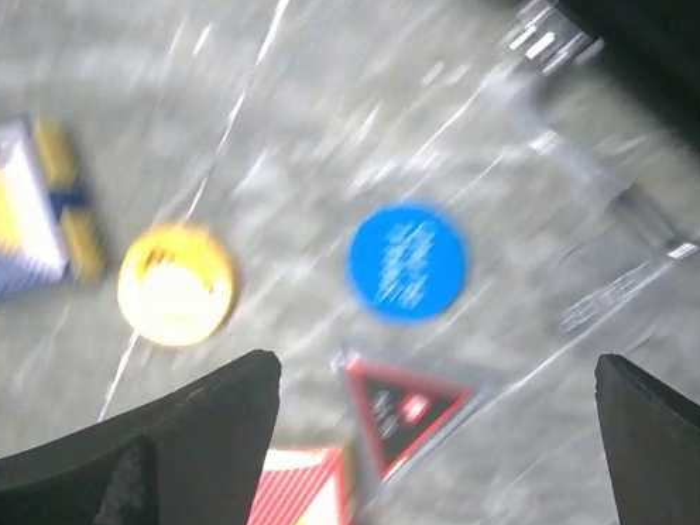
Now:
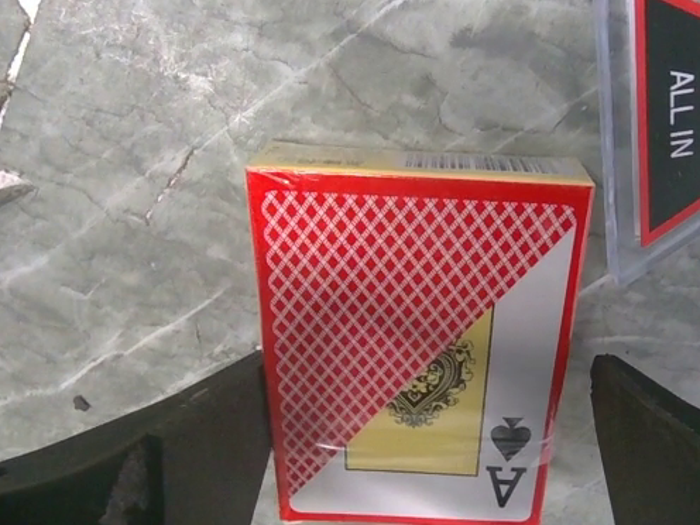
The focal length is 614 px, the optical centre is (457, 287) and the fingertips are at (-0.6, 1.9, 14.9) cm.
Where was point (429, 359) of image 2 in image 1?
out of view
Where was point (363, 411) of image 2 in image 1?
out of view
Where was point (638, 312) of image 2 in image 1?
[400, 515]
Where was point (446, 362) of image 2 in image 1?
out of view
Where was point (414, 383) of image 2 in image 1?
out of view
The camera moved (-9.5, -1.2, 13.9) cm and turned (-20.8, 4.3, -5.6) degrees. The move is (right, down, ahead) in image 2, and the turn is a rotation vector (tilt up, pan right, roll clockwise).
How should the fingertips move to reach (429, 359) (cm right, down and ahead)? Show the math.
Match in image 1: out of view, so can't triangulate
Depth ≈ 13.0 cm
Right of the camera = (x - centre x) * depth / focal length = (429 - 457) * 13.0 / 614 = -0.6 cm
Down from the camera = (y - centre y) * depth / focal length = (359 - 287) * 13.0 / 614 = 1.5 cm
From the fingertips = (right, down, depth) - fingertips = (-0.6, 1.5, 13.0) - (-0.6, 1.9, 14.9) = (0.0, -0.4, -1.9) cm
If I closed now, would that point be between the fingertips? maybe
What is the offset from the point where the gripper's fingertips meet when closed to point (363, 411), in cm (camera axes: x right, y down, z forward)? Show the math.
Match in image 1: out of view, so can't triangulate
Depth ≈ 13.6 cm
Right of the camera = (x - centre x) * depth / focal length = (363 - 457) * 13.6 / 614 = -2.1 cm
Down from the camera = (y - centre y) * depth / focal length = (411 - 287) * 13.6 / 614 = 2.7 cm
From the fingertips = (right, down, depth) - fingertips = (-2.1, 2.7, 13.6) - (-0.6, 1.9, 14.9) = (-1.5, 0.8, -1.3) cm
If I closed now, would that point be between the fingertips? yes
